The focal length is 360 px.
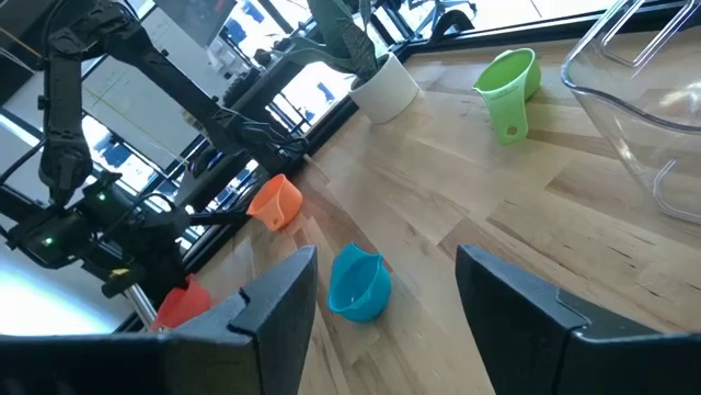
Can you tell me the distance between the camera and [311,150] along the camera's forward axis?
75.2cm

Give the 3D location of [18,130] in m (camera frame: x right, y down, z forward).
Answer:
(-2.792, -0.564, 2.891)

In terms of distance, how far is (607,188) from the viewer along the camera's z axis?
0.809ft

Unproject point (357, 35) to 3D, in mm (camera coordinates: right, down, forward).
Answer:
(1, -231, 501)

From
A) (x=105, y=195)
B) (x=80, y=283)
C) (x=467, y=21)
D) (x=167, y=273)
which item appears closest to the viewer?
(x=105, y=195)

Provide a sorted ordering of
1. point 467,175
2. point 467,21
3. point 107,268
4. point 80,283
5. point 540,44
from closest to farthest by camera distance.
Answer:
point 467,175
point 540,44
point 467,21
point 107,268
point 80,283

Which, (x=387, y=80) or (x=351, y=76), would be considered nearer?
(x=387, y=80)

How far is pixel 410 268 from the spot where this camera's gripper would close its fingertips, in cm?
22.7

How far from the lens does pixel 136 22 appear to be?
57.5cm

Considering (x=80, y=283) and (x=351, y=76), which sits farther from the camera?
(x=80, y=283)

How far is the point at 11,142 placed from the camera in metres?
2.884

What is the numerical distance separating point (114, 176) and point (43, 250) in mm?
136

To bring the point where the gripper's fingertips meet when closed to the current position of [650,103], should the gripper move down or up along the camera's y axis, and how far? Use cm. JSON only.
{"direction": "up", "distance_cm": 9.1}

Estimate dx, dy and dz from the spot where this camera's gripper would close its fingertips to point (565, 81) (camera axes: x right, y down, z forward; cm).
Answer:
(9.5, -7.8, 7.0)

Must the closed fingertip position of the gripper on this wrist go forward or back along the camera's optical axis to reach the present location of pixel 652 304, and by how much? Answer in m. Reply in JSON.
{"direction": "forward", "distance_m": 0.076}

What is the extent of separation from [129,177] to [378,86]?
363.4cm

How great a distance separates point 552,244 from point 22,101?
4.093 m

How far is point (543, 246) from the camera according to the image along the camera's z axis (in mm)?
250

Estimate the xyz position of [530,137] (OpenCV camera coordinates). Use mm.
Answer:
(164, -58, 334)

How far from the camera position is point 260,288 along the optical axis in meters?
0.075

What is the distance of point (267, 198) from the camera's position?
0.584 metres

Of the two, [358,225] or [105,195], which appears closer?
[358,225]

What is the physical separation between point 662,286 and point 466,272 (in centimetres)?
16.2

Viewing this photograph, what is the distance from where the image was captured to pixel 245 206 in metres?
0.747

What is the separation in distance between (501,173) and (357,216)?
0.187 meters

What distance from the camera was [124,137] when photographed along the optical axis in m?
3.234

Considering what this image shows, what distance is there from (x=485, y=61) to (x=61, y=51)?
0.611 meters
